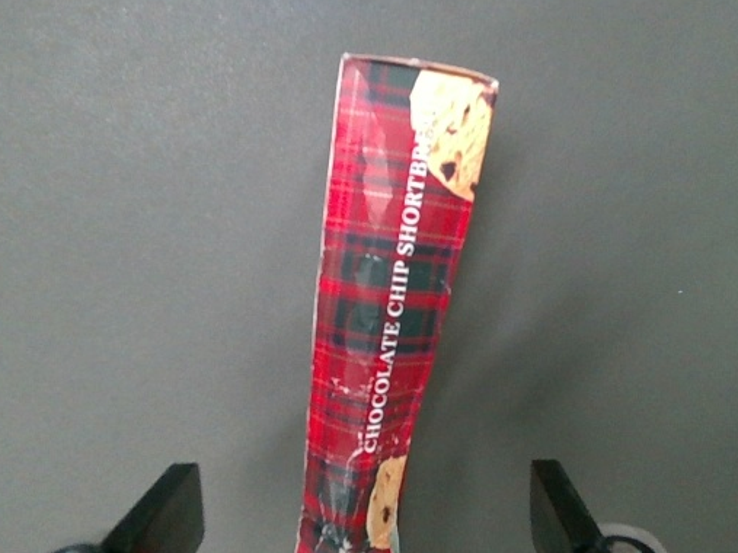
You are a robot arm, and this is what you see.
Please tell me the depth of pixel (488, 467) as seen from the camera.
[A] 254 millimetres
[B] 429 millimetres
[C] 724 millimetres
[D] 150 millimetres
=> A
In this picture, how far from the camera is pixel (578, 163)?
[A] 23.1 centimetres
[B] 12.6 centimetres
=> A
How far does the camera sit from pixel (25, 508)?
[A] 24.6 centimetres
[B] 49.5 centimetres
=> A
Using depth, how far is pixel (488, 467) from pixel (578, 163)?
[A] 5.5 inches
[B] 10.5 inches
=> A
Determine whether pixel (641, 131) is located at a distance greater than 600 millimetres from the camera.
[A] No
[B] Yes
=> A
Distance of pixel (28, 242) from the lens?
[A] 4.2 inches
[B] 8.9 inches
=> B
